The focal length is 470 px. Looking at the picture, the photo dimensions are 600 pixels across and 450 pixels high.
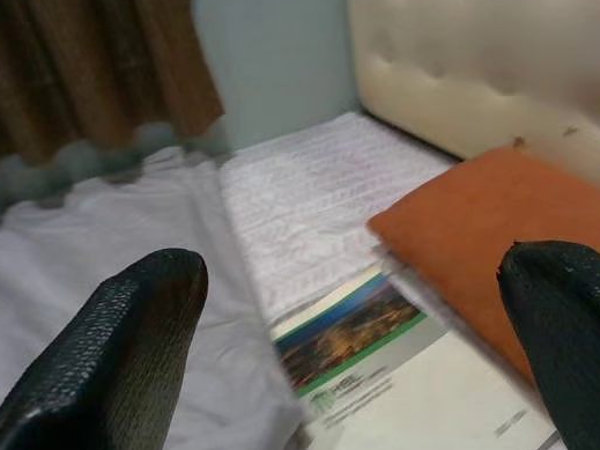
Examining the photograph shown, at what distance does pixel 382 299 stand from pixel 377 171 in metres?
0.34

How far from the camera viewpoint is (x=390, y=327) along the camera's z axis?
543mm

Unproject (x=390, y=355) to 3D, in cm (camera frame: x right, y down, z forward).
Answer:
(10.0, 14.4, 51.0)

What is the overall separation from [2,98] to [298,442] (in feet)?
2.39

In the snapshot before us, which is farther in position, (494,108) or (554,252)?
(494,108)

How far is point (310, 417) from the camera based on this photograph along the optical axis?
1.530 feet

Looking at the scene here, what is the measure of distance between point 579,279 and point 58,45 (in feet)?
2.92

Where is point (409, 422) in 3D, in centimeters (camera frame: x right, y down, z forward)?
(10.6, 19.0, 44.1)

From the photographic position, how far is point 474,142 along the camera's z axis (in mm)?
750

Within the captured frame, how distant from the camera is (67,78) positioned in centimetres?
81.2

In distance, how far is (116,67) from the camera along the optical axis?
86.5cm

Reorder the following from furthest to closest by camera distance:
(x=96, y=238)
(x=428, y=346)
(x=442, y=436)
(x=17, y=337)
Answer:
(x=96, y=238)
(x=17, y=337)
(x=428, y=346)
(x=442, y=436)

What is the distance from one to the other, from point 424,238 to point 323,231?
217 millimetres

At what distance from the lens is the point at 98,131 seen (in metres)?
0.86

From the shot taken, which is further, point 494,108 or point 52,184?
point 52,184

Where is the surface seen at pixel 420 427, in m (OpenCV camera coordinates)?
(0.114, 0.191, 0.435)

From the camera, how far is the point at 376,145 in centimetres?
94.6

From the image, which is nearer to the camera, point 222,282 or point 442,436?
point 442,436

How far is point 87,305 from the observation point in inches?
2.90

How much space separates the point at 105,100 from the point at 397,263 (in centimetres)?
59.1

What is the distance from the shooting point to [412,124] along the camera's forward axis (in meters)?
0.90

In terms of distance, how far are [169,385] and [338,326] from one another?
493 mm

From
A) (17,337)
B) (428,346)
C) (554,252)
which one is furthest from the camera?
(17,337)
